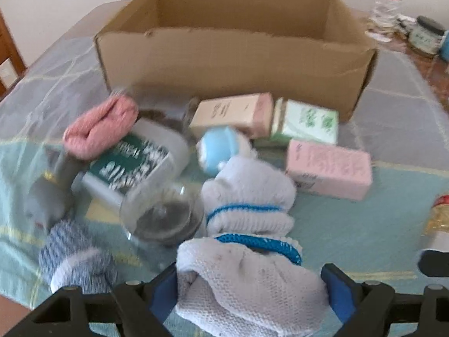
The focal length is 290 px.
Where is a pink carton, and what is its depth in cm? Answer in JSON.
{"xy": [320, 168], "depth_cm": 24.9}
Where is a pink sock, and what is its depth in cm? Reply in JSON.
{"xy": [100, 128], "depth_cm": 20.3}
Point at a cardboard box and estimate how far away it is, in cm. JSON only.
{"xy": [206, 40], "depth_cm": 24.1}
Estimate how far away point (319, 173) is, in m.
0.247
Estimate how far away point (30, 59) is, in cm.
116.7
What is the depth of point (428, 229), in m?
0.185
